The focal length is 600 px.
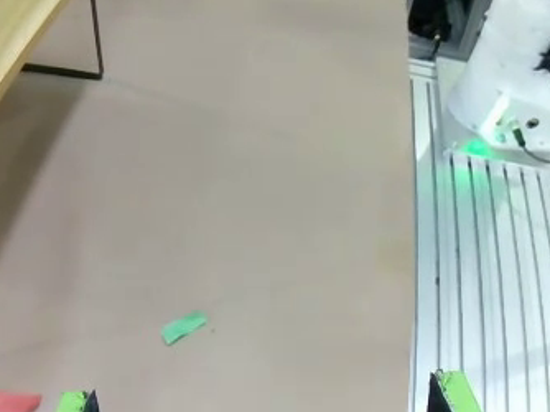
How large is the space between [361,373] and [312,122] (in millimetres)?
315

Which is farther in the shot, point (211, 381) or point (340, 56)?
point (340, 56)

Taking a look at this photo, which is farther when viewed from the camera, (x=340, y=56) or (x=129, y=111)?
(x=340, y=56)

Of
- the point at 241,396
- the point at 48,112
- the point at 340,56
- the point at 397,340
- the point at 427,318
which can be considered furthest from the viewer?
the point at 340,56

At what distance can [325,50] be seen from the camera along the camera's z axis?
0.81 m

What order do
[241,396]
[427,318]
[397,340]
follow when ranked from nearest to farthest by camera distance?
[241,396], [397,340], [427,318]

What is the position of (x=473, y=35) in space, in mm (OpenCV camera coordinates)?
(777, -657, 2177)

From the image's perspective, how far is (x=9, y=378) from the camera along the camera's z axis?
469mm

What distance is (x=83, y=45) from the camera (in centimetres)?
76.0

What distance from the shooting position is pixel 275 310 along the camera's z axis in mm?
548

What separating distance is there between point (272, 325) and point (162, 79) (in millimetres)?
358

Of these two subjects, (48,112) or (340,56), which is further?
(340,56)

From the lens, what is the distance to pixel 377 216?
632 mm

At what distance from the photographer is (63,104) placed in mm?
684

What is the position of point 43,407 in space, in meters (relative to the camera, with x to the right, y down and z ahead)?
(-0.193, 0.170, 0.457)

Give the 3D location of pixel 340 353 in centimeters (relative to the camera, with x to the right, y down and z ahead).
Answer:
(6.0, 13.2, 52.7)

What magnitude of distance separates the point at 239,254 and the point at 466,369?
329 millimetres

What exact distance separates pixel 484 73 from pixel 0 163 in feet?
2.31

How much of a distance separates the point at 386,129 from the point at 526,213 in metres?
0.30

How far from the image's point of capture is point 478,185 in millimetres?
884

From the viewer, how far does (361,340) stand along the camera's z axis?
21.20 inches

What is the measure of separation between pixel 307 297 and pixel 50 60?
1.526ft

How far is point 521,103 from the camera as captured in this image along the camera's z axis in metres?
0.88
